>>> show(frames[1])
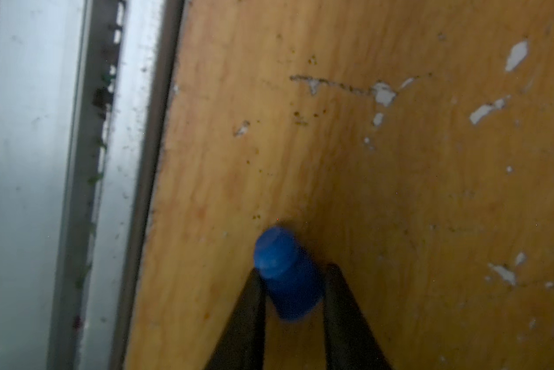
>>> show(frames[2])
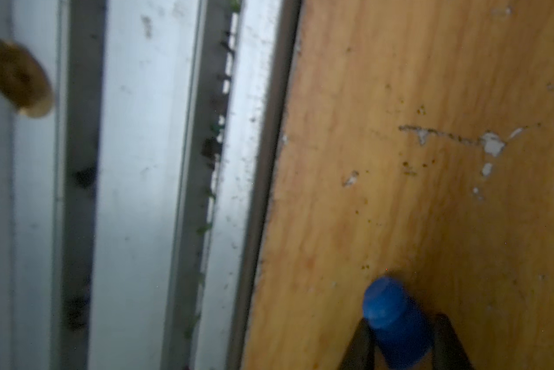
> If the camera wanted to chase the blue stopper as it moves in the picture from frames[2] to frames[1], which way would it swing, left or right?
left
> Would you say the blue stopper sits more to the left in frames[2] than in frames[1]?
no
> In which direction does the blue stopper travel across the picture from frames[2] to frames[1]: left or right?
left
